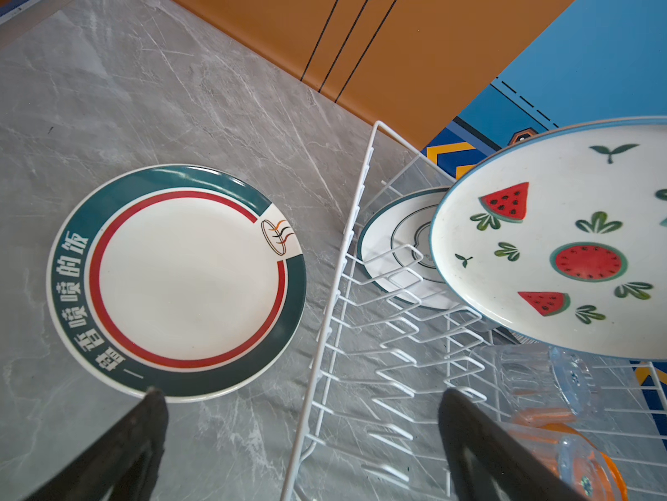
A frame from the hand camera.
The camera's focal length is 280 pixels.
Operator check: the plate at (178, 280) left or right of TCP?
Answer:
left
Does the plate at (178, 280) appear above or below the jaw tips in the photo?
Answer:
above
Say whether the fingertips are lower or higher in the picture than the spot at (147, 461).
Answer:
higher
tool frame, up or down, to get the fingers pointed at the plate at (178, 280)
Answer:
down
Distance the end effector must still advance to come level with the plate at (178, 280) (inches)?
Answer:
5.9
